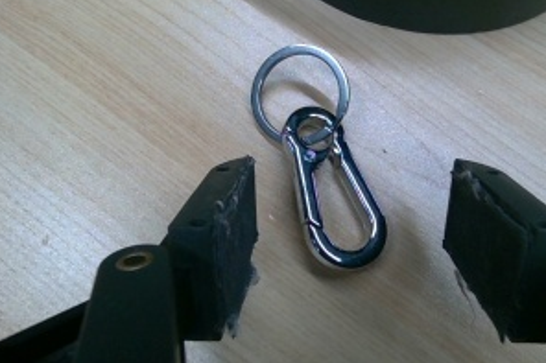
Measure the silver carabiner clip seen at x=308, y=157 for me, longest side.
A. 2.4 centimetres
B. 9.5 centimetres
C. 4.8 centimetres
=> C.
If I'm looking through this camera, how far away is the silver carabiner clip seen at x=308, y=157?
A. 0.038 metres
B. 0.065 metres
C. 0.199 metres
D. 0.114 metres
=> D.
